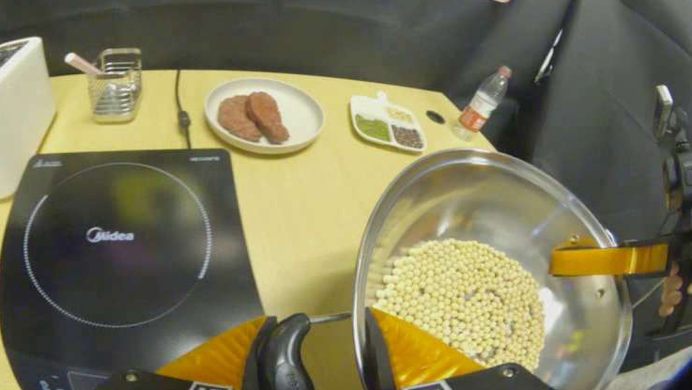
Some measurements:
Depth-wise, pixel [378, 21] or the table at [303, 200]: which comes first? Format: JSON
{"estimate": "table at [303, 200]"}

